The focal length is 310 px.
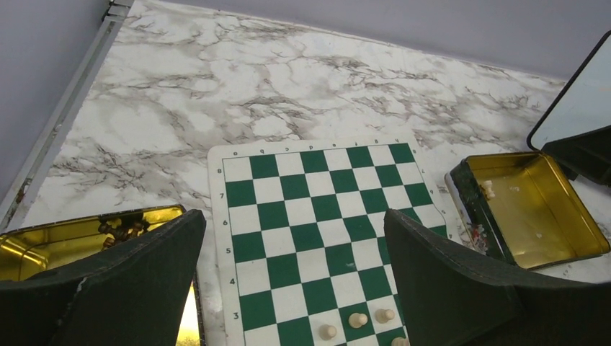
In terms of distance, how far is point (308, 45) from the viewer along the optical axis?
0.587 m

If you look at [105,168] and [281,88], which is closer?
[105,168]

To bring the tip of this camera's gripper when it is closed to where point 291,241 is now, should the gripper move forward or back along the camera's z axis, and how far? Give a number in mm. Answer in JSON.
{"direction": "forward", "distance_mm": 246}

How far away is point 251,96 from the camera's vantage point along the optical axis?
49.7cm

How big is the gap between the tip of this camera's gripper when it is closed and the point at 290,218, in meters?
0.264

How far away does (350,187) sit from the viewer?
0.452 m

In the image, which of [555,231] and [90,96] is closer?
[90,96]

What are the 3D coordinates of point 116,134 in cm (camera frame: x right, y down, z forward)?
(-26.0, -5.7, 41.9)

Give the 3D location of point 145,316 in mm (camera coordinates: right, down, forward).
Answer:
(-49, 42, 94)

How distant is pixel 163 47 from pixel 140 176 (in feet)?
0.797

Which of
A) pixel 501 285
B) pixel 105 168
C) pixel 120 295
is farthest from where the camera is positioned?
pixel 105 168

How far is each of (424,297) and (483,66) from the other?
71.9 centimetres

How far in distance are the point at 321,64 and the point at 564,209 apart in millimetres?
463

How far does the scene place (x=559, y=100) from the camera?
0.509m

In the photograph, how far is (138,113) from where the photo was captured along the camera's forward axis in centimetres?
44.2

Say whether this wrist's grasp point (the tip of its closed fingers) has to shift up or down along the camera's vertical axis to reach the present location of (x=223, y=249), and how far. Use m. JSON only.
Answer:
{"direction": "down", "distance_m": 0.069}

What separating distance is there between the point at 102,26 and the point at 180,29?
130mm

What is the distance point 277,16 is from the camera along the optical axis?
23.87 inches

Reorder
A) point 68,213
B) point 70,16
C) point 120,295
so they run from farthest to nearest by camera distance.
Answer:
point 70,16
point 68,213
point 120,295

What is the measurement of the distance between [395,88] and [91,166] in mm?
497

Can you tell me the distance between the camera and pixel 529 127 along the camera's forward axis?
601 mm

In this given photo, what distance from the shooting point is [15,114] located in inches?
15.42

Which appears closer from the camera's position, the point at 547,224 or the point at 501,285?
the point at 501,285

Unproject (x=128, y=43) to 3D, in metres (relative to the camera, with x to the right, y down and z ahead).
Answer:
(-0.292, -0.216, 0.501)

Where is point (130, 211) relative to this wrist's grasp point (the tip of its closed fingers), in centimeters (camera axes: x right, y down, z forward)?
(-18.3, 1.8, 18.2)

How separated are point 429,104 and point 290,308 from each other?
435 millimetres

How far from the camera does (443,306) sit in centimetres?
8.5
